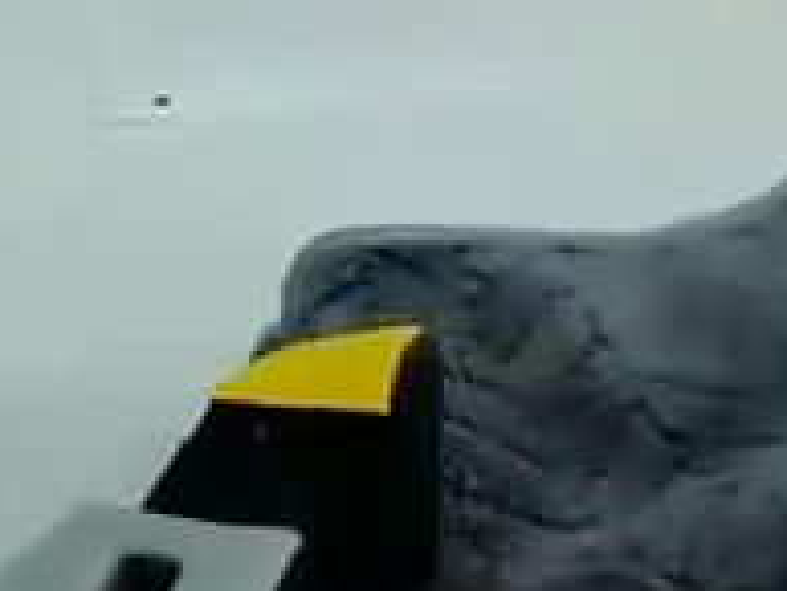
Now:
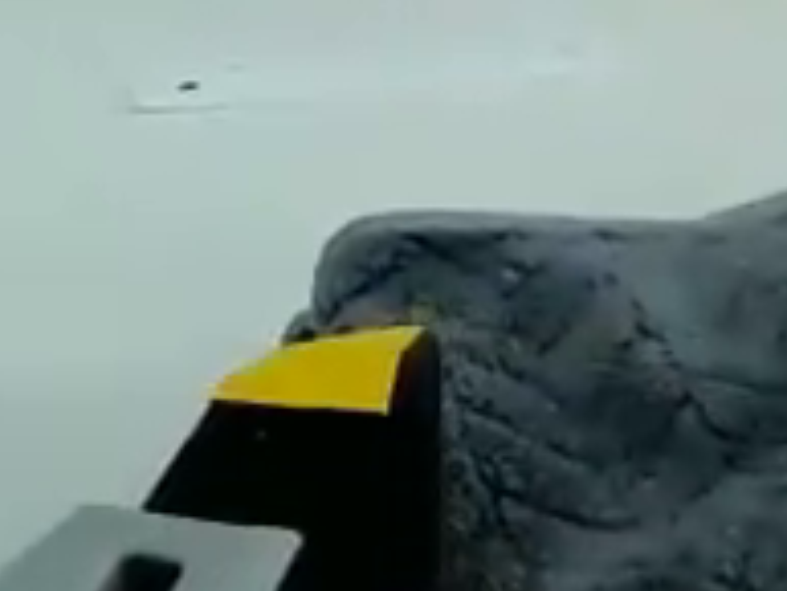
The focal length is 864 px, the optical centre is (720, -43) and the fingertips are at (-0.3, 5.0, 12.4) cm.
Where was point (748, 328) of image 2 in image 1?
[700, 335]
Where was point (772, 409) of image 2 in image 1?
[721, 412]
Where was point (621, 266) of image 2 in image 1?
[580, 278]
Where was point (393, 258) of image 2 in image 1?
[360, 270]
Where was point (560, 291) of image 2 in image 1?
[520, 301]
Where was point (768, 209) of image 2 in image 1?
[722, 221]
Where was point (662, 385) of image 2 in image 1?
[617, 390]
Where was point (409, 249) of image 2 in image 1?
[375, 262]
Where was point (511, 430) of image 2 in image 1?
[471, 432]
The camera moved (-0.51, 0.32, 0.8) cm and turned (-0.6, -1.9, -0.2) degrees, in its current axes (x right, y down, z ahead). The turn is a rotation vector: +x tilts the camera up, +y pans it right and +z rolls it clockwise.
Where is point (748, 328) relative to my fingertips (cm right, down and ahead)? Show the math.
Same point in image 1: (700, 335)
Lens distortion: too large to triangulate
Depth by eye ≈ 17.6 cm
Right of the camera ≈ 0.6 cm
Down from the camera ≈ 8.1 cm
From the fingertips = (right, down, depth) - fingertips = (0.6, 8.1, 17.6) - (-0.3, 5.0, 12.4) = (0.9, 3.1, 5.2) cm
Is that point where the fingertips would close? no
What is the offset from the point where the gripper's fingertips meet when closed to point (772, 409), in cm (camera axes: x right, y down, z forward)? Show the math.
Same point in image 1: (721, 412)
Lens distortion: too large to triangulate
Depth by eye ≈ 15.0 cm
Right of the camera ≈ 1.0 cm
Down from the camera ≈ 8.7 cm
From the fingertips = (right, down, depth) - fingertips = (1.0, 8.7, 15.0) - (-0.3, 5.0, 12.4) = (1.3, 3.7, 2.6) cm
Is that point where the fingertips would close? no
